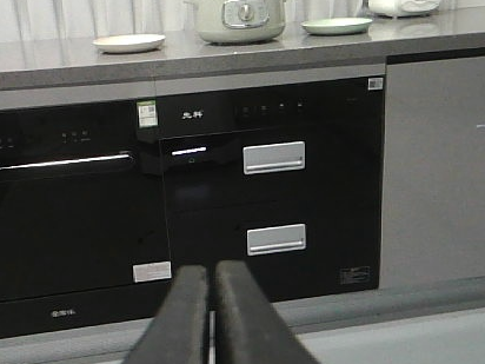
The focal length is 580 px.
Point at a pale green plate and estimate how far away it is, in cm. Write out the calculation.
Pixel: (338, 25)
Endpoints: (303, 27), (369, 27)
Span in pixels = 369 − 303 = 66 px
Physical span ≈ 17.5 cm
Distance from the camera = focal length × physical span / span in pixels = 580 × 17.5 / 66 = 153.8 cm
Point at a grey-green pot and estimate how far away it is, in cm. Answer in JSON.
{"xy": [241, 18], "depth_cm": 146.7}
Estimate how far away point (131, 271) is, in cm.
152.6
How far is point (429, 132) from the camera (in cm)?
153.4
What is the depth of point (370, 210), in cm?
158.4
